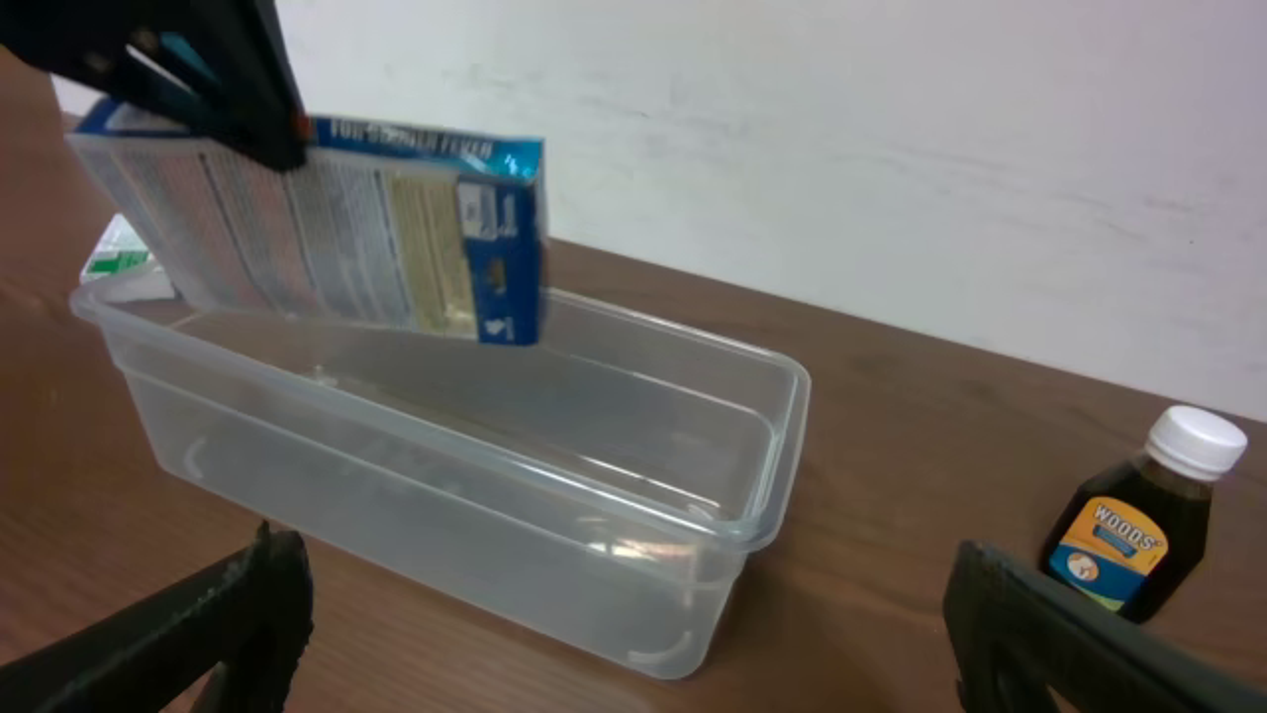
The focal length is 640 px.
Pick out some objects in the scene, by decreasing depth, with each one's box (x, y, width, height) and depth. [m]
1. white and green package: [79, 216, 73, 67], 0.469 m
2. brown bottle: [1039, 406, 208, 216], 0.291 m
3. clear plastic container: [71, 265, 739, 414], 0.221 m

